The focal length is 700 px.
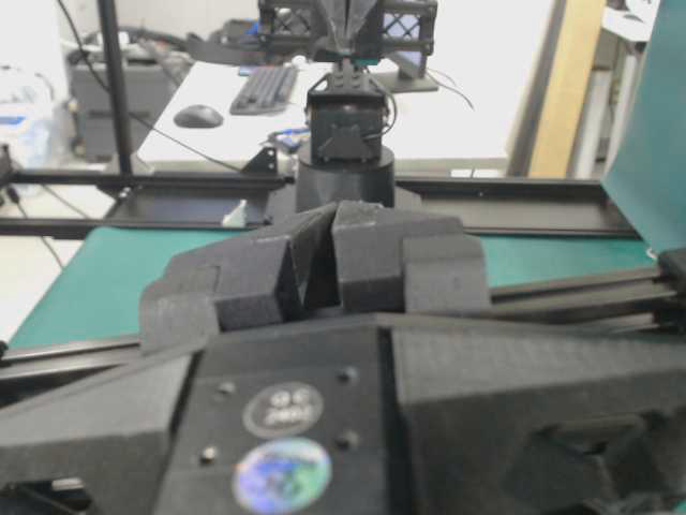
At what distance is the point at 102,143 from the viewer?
7.710 feet

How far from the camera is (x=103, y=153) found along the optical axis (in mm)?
2367

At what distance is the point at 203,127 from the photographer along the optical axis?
1067mm

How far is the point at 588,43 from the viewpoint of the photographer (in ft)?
5.427

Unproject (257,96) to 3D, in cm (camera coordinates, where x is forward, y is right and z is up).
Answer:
(120.1, -13.9, 29.5)

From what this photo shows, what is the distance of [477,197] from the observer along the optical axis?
32.70 inches

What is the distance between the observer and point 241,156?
1.001 m

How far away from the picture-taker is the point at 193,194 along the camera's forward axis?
83.4 cm

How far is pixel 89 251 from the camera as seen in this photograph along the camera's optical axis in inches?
27.06

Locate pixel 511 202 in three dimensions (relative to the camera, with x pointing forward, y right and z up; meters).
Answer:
(0.840, 0.209, 0.078)

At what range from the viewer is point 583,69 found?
1.675 meters

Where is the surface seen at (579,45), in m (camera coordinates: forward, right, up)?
(1.659, 0.574, 0.528)
